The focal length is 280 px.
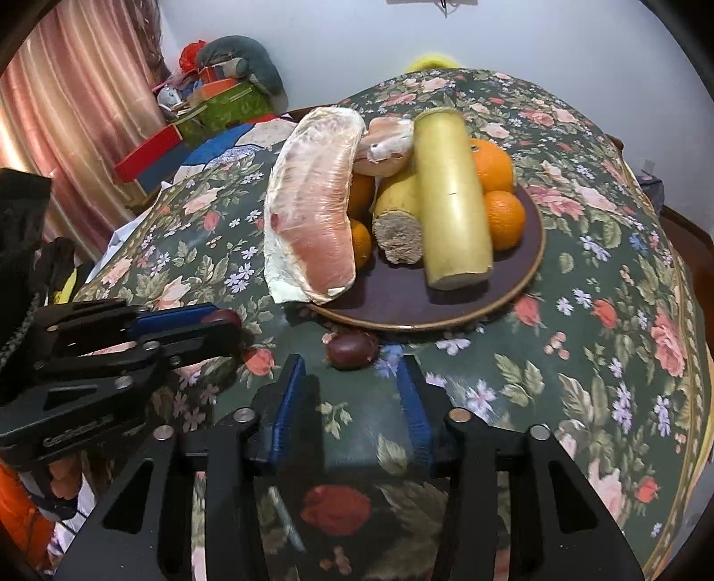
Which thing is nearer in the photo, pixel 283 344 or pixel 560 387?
pixel 560 387

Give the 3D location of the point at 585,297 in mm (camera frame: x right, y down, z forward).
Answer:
(144, 1, 122)

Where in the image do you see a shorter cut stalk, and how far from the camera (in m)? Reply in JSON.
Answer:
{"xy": [397, 224], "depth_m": 0.149}

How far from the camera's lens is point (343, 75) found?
112.3 centimetres

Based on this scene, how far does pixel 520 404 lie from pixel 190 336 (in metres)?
0.157

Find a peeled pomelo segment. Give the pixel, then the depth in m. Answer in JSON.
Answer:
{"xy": [317, 210], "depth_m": 0.134}

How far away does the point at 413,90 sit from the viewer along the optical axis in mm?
403

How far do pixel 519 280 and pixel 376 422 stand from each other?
0.100 metres

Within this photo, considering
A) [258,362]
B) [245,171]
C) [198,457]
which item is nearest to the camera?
[198,457]

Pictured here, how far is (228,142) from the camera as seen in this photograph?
0.823 meters

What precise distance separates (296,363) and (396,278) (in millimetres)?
81

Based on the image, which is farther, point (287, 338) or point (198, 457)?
point (287, 338)

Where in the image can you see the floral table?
(625, 313)

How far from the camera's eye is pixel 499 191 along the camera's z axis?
140mm

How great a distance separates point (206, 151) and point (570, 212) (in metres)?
1.029

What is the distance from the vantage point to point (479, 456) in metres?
0.058

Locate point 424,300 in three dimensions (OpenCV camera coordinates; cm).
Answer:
(4.0, 0.2, 14.5)

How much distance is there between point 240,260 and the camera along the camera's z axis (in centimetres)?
20.0

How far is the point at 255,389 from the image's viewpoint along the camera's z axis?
0.440 feet

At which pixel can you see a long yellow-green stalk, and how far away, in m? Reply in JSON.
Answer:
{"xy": [451, 197], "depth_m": 0.123}

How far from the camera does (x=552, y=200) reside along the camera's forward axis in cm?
17.7
